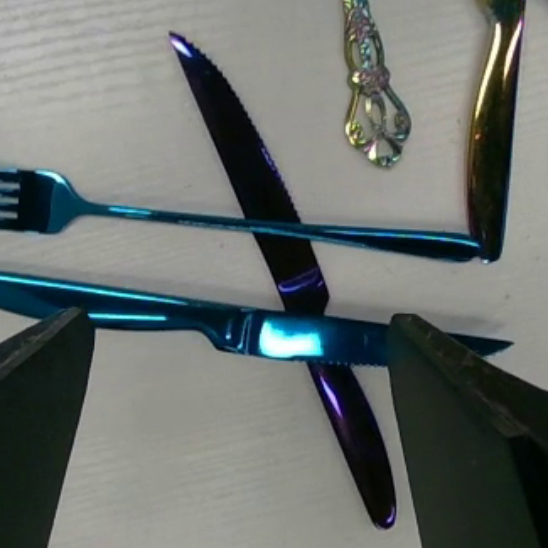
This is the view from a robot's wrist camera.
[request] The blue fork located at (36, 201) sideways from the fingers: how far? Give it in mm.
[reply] Left by 81 mm
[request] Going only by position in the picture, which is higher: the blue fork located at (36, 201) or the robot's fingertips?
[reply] The blue fork located at (36, 201)
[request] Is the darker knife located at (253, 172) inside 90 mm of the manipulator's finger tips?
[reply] No
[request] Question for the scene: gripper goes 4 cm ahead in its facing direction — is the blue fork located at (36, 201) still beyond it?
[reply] Yes
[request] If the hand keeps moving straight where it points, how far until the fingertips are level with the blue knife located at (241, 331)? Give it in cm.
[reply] 5.8 cm
